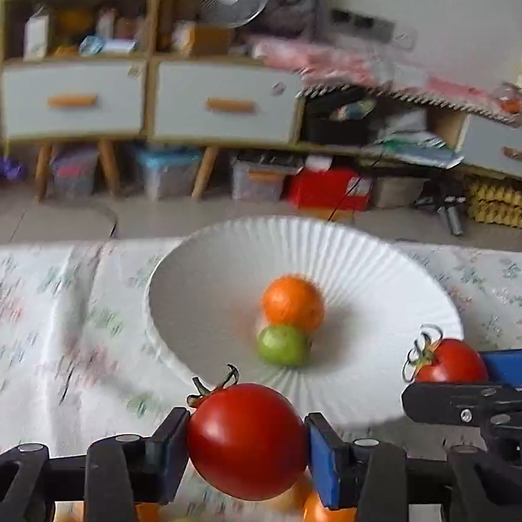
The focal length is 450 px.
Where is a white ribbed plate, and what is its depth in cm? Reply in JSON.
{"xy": [205, 316], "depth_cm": 29.7}
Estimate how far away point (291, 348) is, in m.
0.276
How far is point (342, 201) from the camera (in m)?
1.276
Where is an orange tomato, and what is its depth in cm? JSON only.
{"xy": [291, 300], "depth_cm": 29.1}
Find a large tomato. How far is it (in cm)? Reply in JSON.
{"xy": [245, 433], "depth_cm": 12.8}
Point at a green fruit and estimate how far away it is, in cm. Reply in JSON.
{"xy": [282, 343], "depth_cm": 27.7}
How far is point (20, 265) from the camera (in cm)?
35.1
